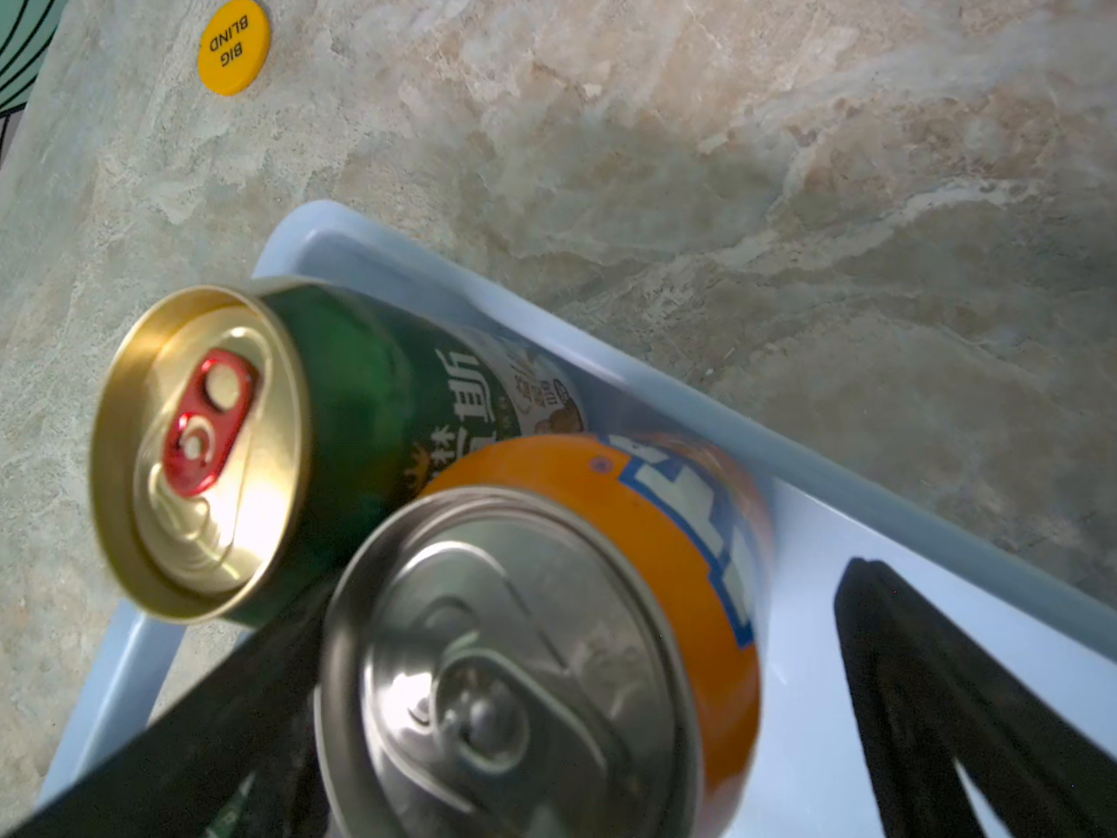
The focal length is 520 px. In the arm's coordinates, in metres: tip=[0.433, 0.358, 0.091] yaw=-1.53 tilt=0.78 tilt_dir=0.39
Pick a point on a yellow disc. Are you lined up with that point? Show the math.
Yellow disc: pixel (238, 35)
Where the gripper would land if lowered vertically: (674, 606)
Offset right in the picture: about -0.231 m
Offset up in the picture: about 0.267 m
Picture right, in the arm's axes = (cos(yaw), sin(yaw)) = (cos(-1.53), sin(-1.53)) = (0.041, -0.999)
Picture up, in the arm's axes = (-sin(yaw), cos(yaw)) = (0.999, 0.041)
Move = offset right * picture right + offset up * picture up = -0.231 * (0.041, -0.999) + 0.267 * (0.999, 0.041) = (0.257, 0.242) m
New position = tip + move = (0.433, 0.358) + (0.257, 0.242) = (0.690, 0.600) m
Length of the move = sqrt(0.257^2 + 0.242^2) = 0.353 m
Lined up (within 0.02 m)? 0.353 >= 0.02, so no
